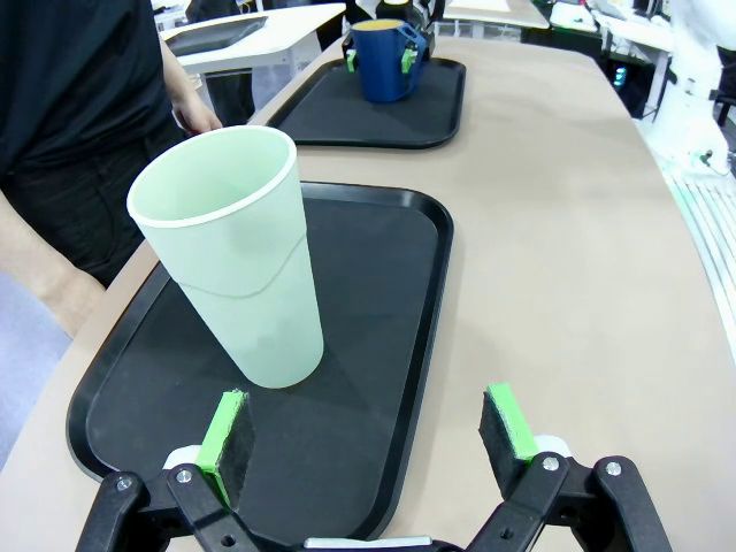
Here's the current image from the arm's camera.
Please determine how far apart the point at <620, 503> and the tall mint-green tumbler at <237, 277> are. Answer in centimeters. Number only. 17.2
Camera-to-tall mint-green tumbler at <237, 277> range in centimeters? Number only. 18.7
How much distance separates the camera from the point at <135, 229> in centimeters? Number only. 49.8
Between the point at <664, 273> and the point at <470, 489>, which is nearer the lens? point at <470, 489>
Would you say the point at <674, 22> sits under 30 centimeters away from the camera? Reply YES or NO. NO
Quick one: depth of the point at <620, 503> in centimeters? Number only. 7.1
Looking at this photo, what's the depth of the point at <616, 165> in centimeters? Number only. 45.1
